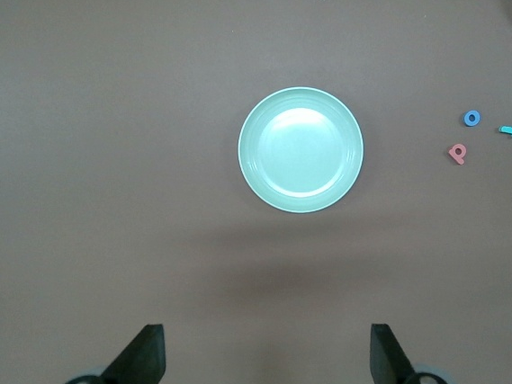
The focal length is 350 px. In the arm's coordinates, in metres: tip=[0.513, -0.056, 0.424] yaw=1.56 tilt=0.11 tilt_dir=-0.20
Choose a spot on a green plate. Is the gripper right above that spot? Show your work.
Green plate: pixel (300, 147)
Going straight down, the gripper lands at: (289, 188)
Offset right in the image ≈ 0.020 m
Offset up in the image ≈ 0.066 m
Image right, in the arm's axes = (cos(yaw), sin(yaw)) = (cos(1.56), sin(1.56)) = (0.011, 1.000)
Image up, in the arm's axes = (-sin(yaw), cos(yaw)) = (-1.000, 0.011)
Move = offset right × image right + offset up × image up = 0.020 × (0.011, 1.000) + 0.066 × (-1.000, 0.011) = (-0.066, 0.021) m
Target = tip + move = (0.513, -0.056) + (-0.066, 0.021) = (0.447, -0.035) m
Distance to move = √((-0.066)² + 0.021²) = 0.069 m
Lined up (within 0.02 m)? 0.069 ≥ 0.02, so no
